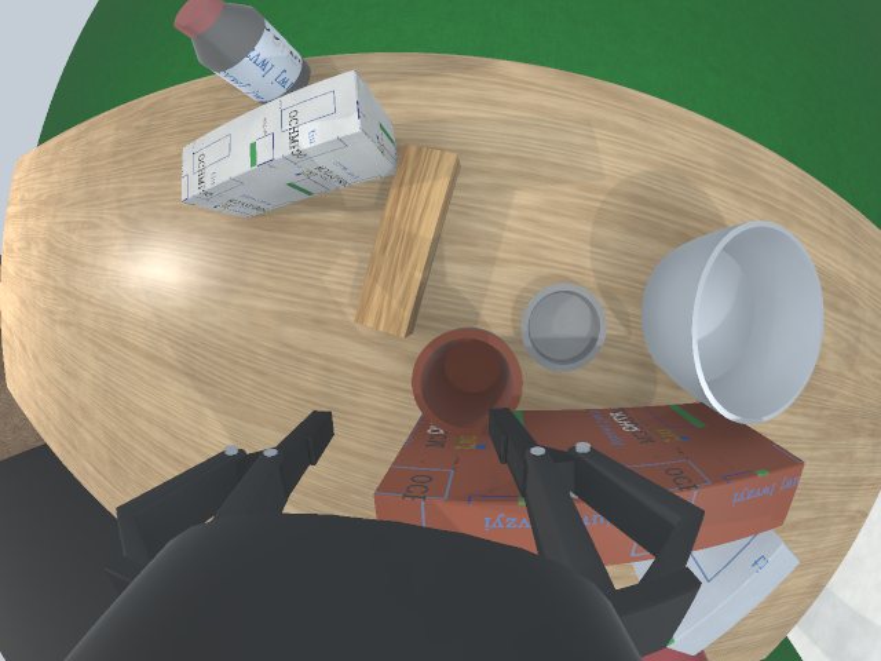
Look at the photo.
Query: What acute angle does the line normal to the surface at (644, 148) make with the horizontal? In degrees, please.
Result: 90
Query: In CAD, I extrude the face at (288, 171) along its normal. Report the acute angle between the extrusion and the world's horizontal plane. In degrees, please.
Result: 0
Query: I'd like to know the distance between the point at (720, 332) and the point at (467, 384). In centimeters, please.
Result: 17.6
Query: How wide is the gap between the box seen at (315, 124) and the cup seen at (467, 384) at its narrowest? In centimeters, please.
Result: 10.4
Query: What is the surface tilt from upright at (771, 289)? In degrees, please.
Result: 4
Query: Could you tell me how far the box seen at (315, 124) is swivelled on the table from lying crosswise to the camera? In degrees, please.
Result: 9
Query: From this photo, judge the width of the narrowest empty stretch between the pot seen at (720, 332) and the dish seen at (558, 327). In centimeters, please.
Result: 2.6
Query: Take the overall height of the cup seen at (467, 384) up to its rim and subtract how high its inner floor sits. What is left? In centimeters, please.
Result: 4.4
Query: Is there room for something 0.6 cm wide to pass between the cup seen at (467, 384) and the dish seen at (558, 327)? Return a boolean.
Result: true
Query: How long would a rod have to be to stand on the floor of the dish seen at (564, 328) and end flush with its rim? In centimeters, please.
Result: 0.9
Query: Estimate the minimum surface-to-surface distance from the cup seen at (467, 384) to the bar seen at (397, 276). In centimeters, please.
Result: 1.7
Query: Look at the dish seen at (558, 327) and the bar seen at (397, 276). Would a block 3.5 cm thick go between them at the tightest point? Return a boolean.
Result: true
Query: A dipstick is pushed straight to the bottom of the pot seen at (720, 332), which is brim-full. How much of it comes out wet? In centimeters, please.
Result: 6.5
